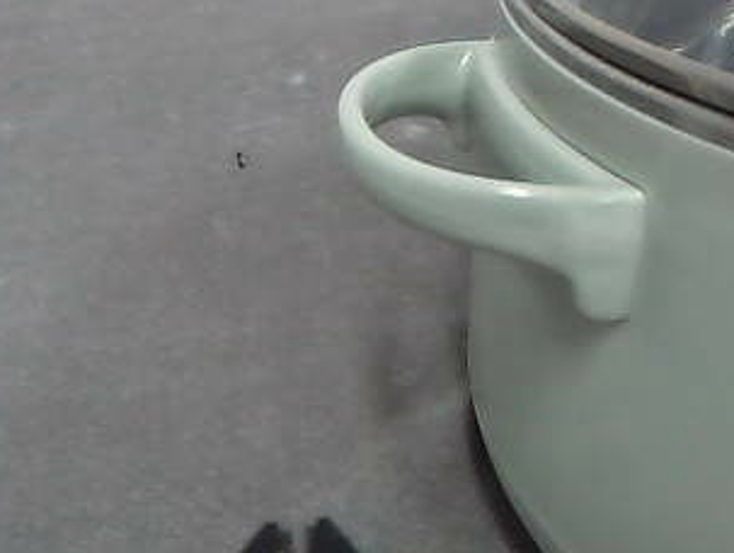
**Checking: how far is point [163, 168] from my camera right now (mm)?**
~475 millimetres

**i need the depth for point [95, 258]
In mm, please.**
~413 millimetres

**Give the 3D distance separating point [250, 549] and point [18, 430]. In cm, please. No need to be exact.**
~23 centimetres

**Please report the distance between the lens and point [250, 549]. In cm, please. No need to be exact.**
~12 centimetres

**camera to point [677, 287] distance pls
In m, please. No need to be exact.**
~0.17 metres

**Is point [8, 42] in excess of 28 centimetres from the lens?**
yep

